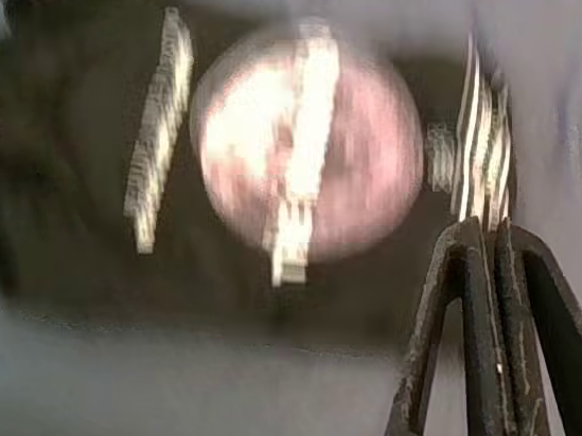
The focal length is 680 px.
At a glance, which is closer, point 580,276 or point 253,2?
point 580,276

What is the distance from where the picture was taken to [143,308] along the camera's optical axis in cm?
40.5

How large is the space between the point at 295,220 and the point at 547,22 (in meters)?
0.274

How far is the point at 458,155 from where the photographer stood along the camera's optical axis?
424mm

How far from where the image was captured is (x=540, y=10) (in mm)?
532

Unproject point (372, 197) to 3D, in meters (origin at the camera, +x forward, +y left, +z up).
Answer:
(0.422, -0.050, 0.012)

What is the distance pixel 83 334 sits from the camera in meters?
0.424

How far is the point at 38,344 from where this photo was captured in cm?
43.0

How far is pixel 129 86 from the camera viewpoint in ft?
1.531

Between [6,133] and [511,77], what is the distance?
333 millimetres

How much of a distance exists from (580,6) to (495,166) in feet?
0.680

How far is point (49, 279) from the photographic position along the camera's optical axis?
0.415 meters

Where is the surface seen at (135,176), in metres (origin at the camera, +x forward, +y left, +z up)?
(0.436, 0.090, 0.024)

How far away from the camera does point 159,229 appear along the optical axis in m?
0.422

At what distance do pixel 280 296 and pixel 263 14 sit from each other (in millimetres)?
254

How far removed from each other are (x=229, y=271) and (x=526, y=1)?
1.086 feet

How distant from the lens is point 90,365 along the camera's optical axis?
16.67 inches

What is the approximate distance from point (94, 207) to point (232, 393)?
0.133 meters

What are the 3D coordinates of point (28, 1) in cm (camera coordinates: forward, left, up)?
(48.8, 16.4, 13.8)
